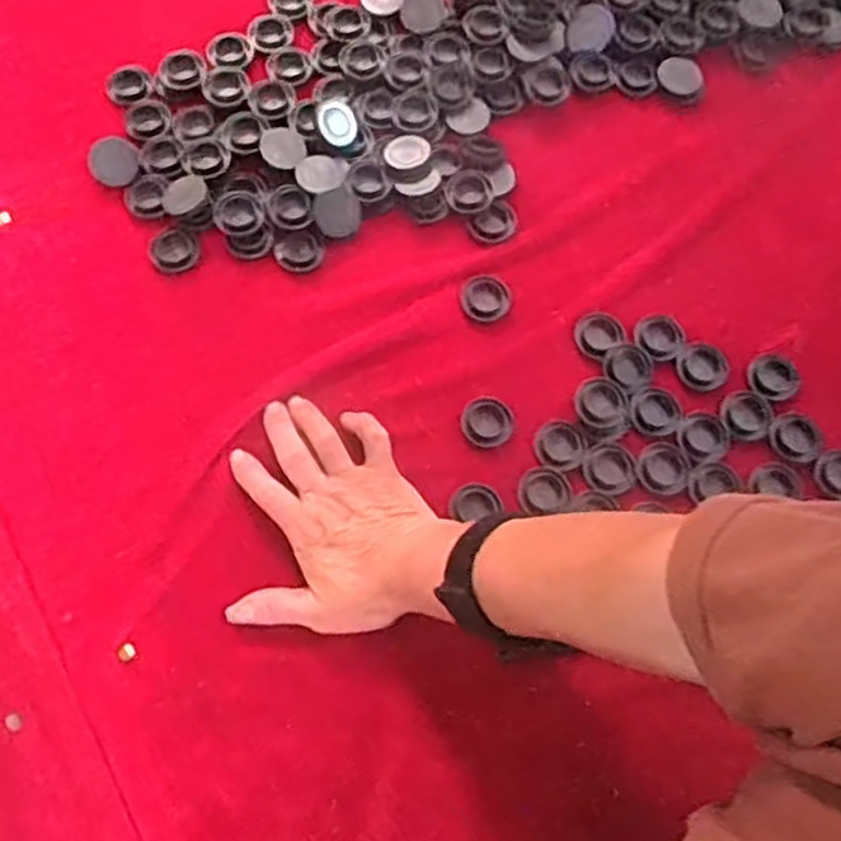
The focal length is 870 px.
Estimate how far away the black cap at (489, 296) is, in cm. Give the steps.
Opposite edges: (459, 299), (512, 299)
True span ~ 3.6 cm
Span in pixels = 512 - 459 = 53 px
Depth = focal length * true span / span in pixels = 870 * 3.6 / 53 = 59.1 cm
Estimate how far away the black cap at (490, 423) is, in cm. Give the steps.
Opposite edges: (460, 423), (515, 423)
True span ~ 3.6 cm
Span in pixels = 515 - 460 = 55 px
Depth = focal length * true span / span in pixels = 870 * 3.6 / 55 = 56.9 cm
